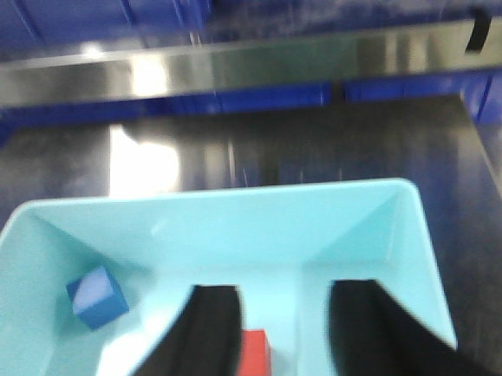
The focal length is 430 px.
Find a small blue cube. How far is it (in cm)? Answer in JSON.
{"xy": [97, 298], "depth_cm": 35.9}
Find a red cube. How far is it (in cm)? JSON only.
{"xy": [255, 364], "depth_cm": 30.5}
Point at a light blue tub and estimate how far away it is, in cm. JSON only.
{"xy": [278, 242], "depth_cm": 37.4}
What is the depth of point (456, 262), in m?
0.38
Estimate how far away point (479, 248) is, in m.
0.39
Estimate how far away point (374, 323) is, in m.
0.09
